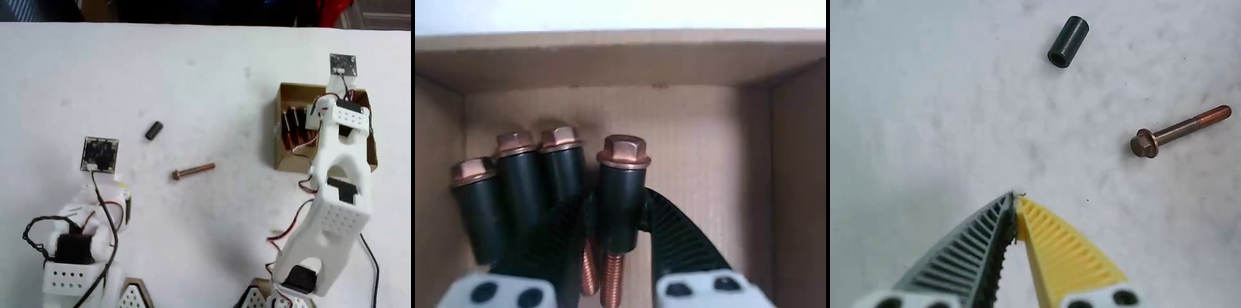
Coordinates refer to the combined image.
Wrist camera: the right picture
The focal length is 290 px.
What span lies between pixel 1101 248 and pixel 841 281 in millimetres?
155

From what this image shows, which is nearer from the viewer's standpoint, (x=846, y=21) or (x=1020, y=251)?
(x=1020, y=251)

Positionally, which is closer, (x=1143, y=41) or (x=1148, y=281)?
(x=1148, y=281)

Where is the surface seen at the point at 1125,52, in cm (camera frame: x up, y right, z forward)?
(6.8, 6.7, 20.3)

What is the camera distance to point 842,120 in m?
0.19

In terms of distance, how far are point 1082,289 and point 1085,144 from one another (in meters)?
0.12

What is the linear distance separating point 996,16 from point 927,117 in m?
0.09

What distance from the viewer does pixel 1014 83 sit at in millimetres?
197

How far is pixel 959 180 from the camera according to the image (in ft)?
0.60

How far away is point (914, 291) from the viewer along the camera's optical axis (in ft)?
0.24

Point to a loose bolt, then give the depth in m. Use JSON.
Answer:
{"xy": [1179, 131], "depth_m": 0.178}

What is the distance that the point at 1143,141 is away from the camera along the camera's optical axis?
0.17 meters

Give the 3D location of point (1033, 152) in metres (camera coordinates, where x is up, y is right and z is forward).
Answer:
(-0.001, 0.002, 0.188)

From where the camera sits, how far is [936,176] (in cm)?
18.4

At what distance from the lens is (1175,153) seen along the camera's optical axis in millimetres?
188

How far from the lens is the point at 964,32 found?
0.669 feet

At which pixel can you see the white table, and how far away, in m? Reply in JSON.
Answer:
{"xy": [926, 96], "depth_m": 0.194}

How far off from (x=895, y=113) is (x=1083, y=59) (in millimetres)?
131

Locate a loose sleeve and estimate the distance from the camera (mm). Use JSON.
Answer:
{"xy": [1067, 42], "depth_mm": 190}
